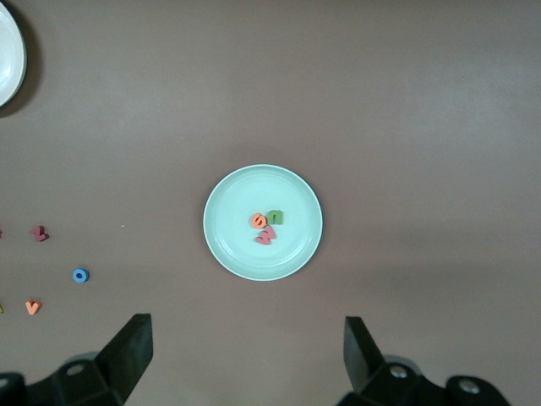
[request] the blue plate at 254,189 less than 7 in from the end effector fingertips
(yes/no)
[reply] no
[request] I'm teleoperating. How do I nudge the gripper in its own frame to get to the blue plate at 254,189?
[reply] left: 0.6 in, up: 1.5 in, forward: 15.7 in
